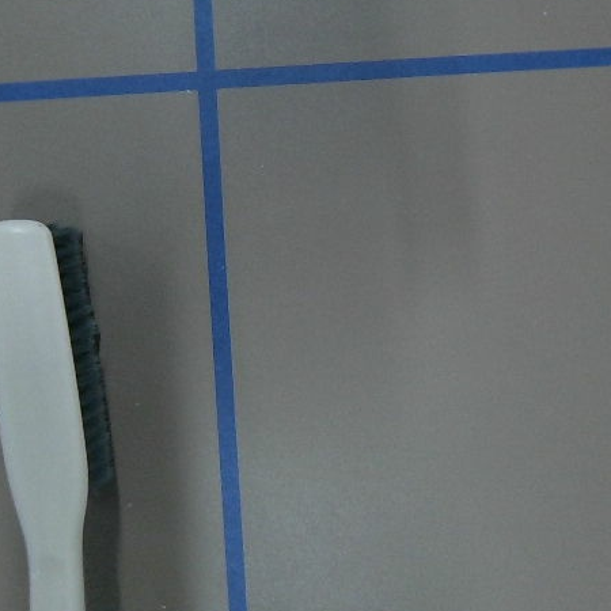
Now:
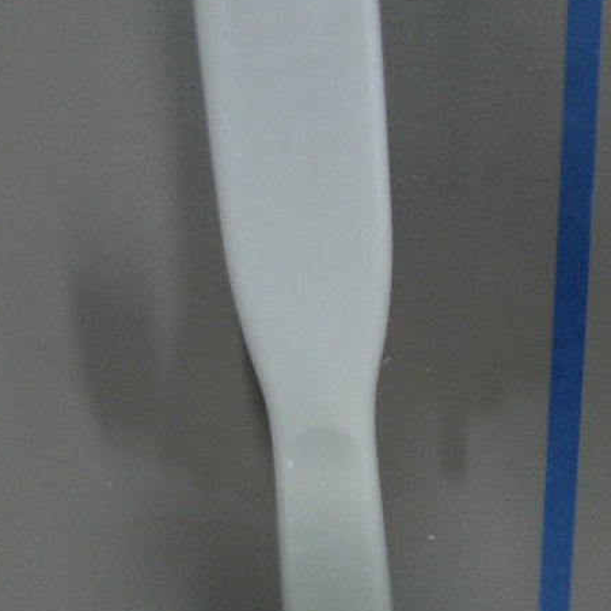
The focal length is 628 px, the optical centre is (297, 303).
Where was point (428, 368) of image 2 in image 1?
[154, 508]
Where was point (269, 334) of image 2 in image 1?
[27, 510]
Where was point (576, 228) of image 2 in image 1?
[228, 426]
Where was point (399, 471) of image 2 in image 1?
[143, 569]
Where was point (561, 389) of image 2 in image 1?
[230, 515]
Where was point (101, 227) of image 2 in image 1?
out of view
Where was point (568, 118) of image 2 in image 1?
[217, 369]
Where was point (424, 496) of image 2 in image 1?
[158, 583]
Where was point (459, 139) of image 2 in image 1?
[160, 383]
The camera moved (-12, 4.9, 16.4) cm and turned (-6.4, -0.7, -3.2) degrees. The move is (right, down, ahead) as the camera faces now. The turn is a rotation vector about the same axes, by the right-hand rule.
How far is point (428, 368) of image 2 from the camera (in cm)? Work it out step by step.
Same point in image 1: (154, 508)
Lens distortion: small
Without the rotation = (154, 508) rotated by (6.4, 0.7, 3.2) degrees = (157, 425)
Parallax in x = 157 - 428 = -271 px
Pixels from centre = 157 - 297 = -140 px
Depth = (focal length · move right - pixels from centre · move ahead) / parallax = (628 · (-12) - (-140) · 16.4) / (-271) = (-7536 - (-2296)) / (-271) = -5240 / (-271) = 19.3 cm
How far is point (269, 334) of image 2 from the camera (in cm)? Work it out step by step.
Same point in image 1: (27, 510)
Lens distortion: small
Without the rotation = (27, 510) rotated by (6.4, 0.7, 3.2) degrees = (35, 419)
Parallax in x = 35 - 269 = -234 px
Pixels from centre = 35 - 297 = -262 px
Depth = (focal length · move right - pixels from centre · move ahead) / parallax = (628 · (-12) - (-262) · 16.4) / (-234) = (-7536 - (-4296.8)) / (-234) = -3239.2 / (-234) = 13.8 cm
